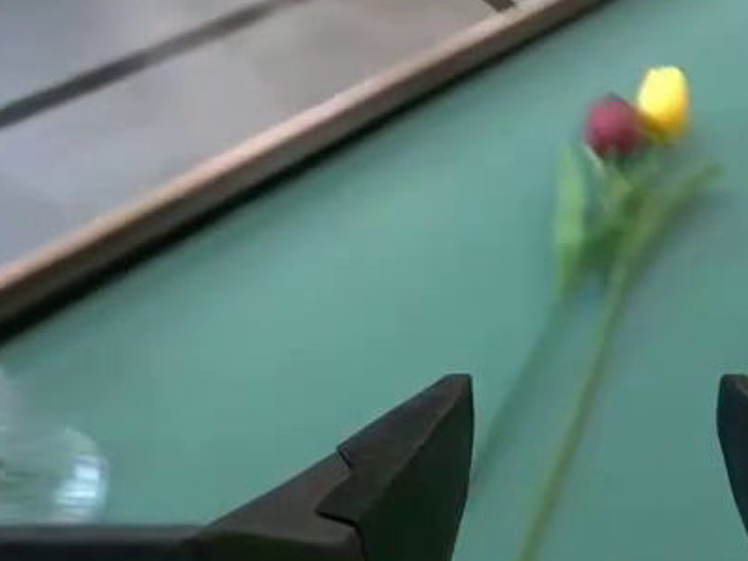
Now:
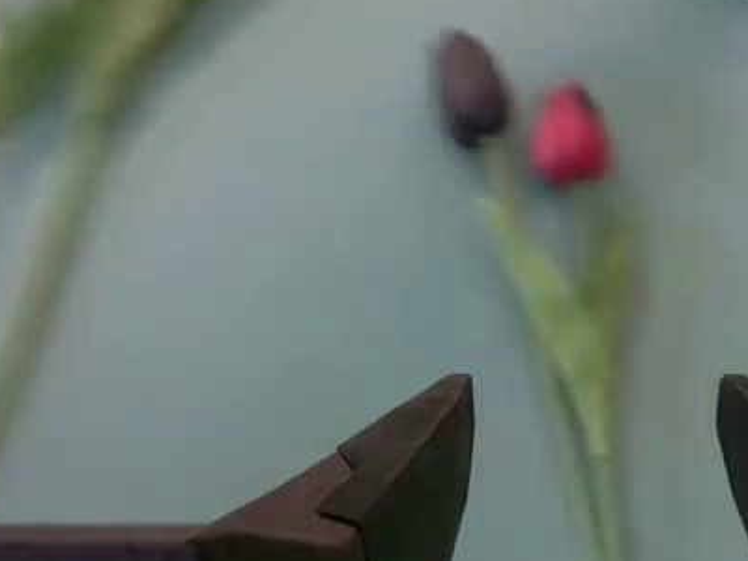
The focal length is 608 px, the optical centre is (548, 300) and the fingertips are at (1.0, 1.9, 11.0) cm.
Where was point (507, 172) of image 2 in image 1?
out of view
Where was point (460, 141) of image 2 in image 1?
out of view
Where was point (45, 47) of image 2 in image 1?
[601, 243]
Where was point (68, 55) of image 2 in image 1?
[611, 246]
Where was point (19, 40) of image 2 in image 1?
[591, 238]
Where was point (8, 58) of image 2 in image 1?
[584, 248]
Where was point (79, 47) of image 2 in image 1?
[616, 241]
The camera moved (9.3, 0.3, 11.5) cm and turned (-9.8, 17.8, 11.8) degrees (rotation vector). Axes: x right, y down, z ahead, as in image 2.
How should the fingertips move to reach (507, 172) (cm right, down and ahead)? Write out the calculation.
Same point in image 1: out of view, so can't triangulate
Estimated depth ≈ 26.7 cm
Right of the camera = (x - centre x) * depth / focal length = (507 - 548) * 26.7 / 608 = -1.8 cm
Down from the camera = (y - centre y) * depth / focal length = (172 - 300) * 26.7 / 608 = -5.6 cm
Offset = (right, down, depth) - fingertips = (-1.8, -5.6, 26.7) - (1.0, 1.9, 11.0) = (-2.8, -7.5, 15.7) cm
Between the fingers? no
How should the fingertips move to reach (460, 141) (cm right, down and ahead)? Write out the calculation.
Same point in image 1: out of view, so can't triangulate
Estimated depth ≈ 25.7 cm
Right of the camera = (x - centre x) * depth / focal length = (460 - 548) * 25.7 / 608 = -3.7 cm
Down from the camera = (y - centre y) * depth / focal length = (141 - 300) * 25.7 / 608 = -6.7 cm
Offset = (right, down, depth) - fingertips = (-3.7, -6.7, 25.7) - (1.0, 1.9, 11.0) = (-4.7, -8.6, 14.7) cm
Between the fingers? no
